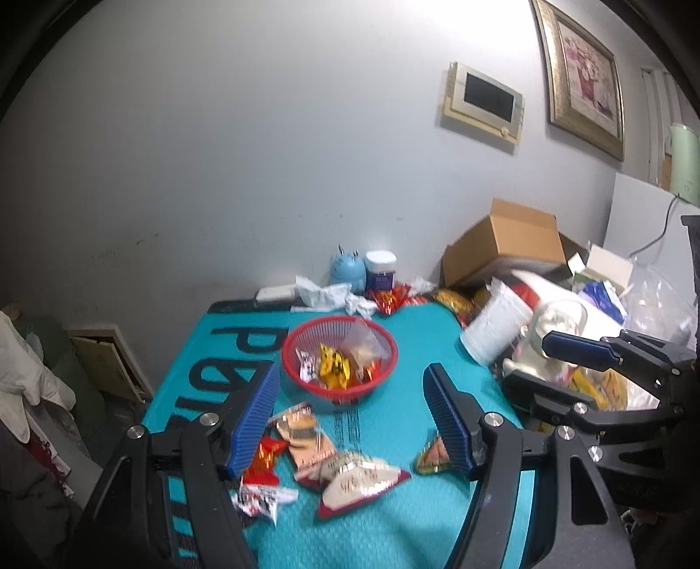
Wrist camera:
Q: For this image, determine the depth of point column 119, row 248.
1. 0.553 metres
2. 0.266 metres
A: 1
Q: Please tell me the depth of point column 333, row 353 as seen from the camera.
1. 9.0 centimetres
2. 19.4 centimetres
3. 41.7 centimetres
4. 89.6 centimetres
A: 3
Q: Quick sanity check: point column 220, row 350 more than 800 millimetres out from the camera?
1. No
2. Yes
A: 1
